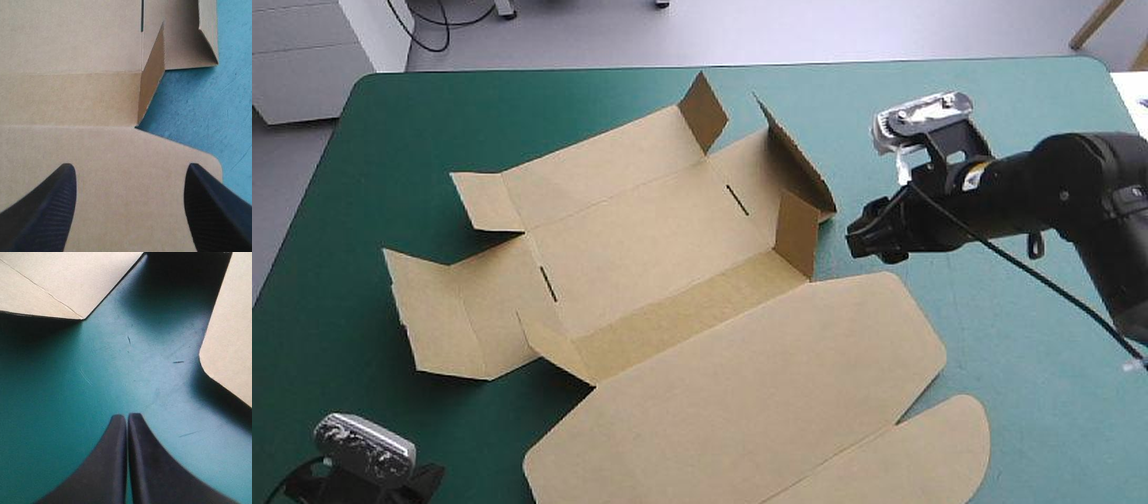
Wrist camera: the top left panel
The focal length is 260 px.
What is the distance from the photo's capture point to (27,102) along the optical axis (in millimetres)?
365

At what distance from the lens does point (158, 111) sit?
352 millimetres

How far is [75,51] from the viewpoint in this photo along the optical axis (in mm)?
383

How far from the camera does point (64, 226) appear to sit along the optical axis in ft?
0.348

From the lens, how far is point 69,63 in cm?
38.1

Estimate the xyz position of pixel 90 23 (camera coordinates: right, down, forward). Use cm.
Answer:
(-5.3, -15.5, 38.8)

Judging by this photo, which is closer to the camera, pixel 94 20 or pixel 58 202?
pixel 58 202

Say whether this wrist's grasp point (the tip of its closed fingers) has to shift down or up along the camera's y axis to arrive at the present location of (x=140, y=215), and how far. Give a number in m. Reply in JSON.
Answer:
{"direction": "down", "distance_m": 0.083}

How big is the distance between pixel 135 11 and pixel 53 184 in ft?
1.131

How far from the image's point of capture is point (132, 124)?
0.320 metres

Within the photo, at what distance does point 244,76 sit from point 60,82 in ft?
0.834

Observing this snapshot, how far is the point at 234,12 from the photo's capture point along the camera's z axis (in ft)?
1.186

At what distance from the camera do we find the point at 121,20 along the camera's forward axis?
1.252 feet

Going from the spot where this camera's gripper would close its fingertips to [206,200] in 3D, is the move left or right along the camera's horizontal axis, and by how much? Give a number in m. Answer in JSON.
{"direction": "right", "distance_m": 0.027}

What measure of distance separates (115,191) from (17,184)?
0.126m

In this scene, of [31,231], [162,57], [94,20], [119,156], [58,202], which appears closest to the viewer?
[31,231]

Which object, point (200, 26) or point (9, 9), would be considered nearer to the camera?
point (200, 26)

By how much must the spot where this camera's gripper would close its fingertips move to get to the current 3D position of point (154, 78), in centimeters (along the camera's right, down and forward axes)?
(2.9, -7.7, 15.5)

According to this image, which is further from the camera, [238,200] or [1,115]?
[1,115]

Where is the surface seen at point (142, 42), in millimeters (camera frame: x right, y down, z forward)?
(23, -121, 371)

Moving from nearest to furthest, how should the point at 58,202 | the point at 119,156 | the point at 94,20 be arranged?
1. the point at 58,202
2. the point at 119,156
3. the point at 94,20

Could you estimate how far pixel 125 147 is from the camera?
0.318m

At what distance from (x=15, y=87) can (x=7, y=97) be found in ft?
0.063

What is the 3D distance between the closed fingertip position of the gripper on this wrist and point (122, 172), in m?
0.200

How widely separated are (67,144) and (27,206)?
0.822ft

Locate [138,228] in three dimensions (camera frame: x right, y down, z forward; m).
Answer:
(0.016, 0.124, 0.325)

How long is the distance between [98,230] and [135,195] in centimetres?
6.2
